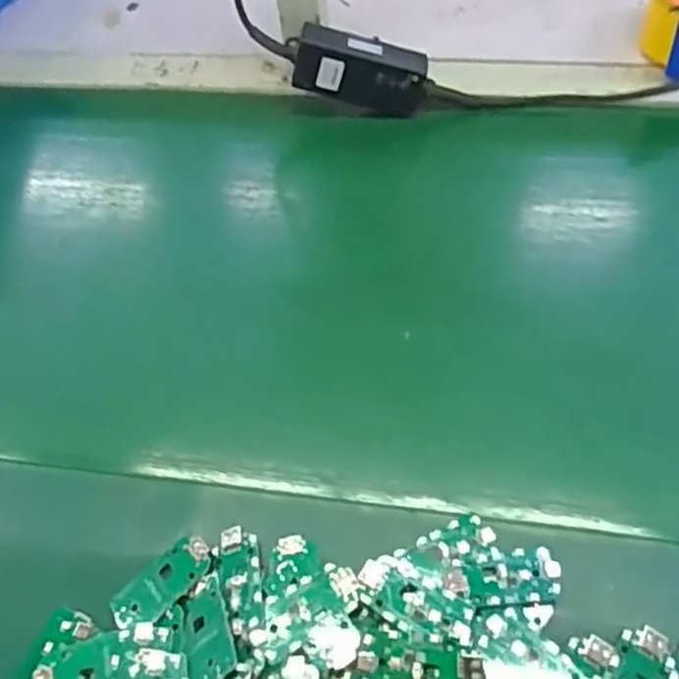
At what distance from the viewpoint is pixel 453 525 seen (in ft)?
1.348

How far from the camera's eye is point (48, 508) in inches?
17.96

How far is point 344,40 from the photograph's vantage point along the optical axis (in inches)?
23.29

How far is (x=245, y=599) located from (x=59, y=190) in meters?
0.414

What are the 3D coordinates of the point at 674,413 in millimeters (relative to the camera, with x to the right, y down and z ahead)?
(309, 68, 631)

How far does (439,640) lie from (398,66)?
467 mm

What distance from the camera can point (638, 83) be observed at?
637 mm

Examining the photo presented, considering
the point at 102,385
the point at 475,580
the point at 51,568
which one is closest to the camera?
the point at 475,580

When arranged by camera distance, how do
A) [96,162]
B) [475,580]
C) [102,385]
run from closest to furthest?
[475,580]
[96,162]
[102,385]

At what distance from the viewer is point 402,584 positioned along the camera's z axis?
382 mm

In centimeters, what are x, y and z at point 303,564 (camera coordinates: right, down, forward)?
(-2.1, 13.1, 39.8)

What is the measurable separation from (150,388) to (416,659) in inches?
17.94

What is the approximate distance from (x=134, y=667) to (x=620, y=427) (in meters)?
0.496

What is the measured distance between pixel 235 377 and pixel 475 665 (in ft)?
1.511

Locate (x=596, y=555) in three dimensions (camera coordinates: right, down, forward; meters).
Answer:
(0.151, 0.128, 0.403)

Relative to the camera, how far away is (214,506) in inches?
17.35

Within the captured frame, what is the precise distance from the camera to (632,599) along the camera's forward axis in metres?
0.390

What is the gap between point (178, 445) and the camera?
29.06 inches

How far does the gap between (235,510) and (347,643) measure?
11.0 cm

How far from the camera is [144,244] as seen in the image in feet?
2.316

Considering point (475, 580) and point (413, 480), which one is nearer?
point (475, 580)

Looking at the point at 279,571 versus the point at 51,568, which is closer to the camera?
the point at 279,571

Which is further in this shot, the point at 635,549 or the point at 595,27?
the point at 595,27
